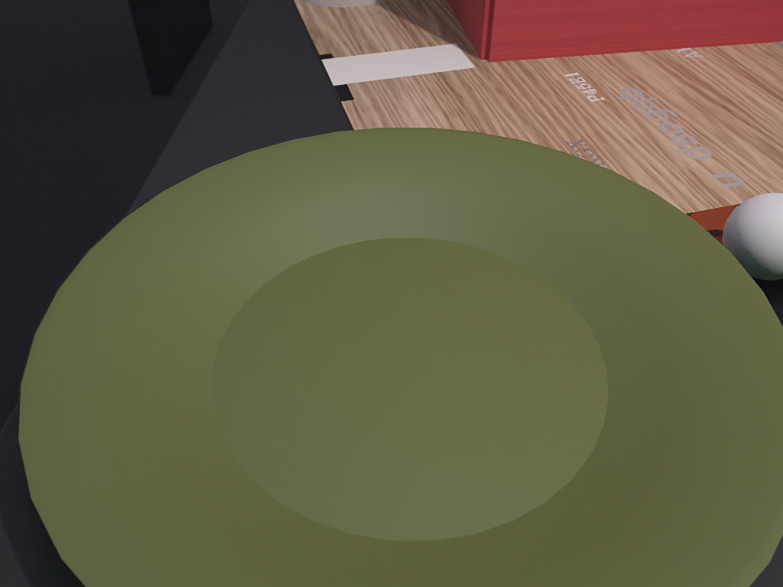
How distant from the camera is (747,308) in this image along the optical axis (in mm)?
184

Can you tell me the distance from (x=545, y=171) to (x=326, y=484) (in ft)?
0.43

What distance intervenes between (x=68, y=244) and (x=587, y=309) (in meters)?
1.65

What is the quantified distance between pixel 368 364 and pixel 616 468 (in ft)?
0.23

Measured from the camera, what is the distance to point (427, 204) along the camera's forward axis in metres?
0.24

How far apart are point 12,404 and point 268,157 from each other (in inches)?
50.10

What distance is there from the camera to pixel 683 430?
16.7 centimetres

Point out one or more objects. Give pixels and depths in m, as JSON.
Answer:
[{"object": "plate", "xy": [407, 379], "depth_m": 0.188}]

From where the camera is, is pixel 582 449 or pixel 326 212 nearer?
pixel 582 449

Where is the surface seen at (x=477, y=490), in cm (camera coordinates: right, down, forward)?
(2.0, 4.6, 16.4)

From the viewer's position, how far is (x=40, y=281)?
5.074 ft

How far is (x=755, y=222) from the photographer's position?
0.21 metres

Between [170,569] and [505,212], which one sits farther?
[505,212]

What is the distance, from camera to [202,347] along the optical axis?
19.5 centimetres

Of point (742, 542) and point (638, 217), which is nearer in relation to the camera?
point (742, 542)

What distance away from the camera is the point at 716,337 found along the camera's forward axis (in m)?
0.18

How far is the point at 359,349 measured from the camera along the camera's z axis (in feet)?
0.64

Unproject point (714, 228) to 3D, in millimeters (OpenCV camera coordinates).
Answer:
(112, -22, 243)
